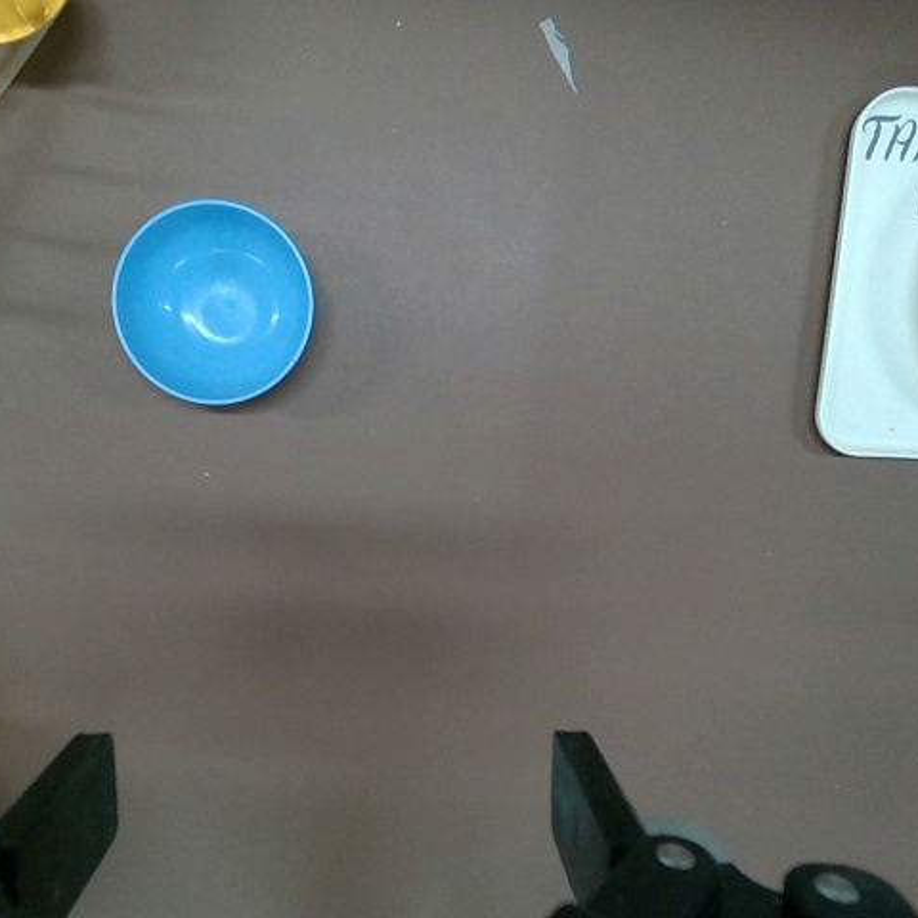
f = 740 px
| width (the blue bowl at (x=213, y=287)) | 5.3 in |
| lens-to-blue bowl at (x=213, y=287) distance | 20.9 in |
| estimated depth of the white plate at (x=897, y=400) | 22.1 in |
